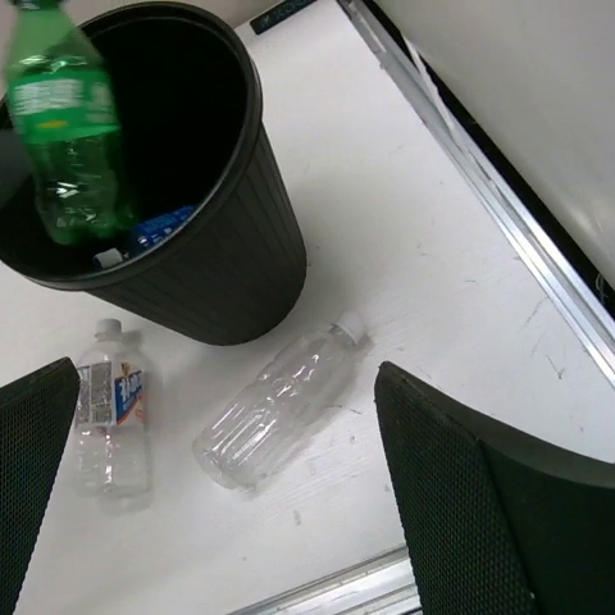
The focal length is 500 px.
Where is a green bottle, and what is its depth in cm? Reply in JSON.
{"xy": [60, 96], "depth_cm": 28.0}
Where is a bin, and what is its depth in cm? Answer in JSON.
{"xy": [223, 281], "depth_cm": 39.9}
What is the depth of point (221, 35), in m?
0.36
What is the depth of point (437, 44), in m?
0.59
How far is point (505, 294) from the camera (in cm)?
49.2
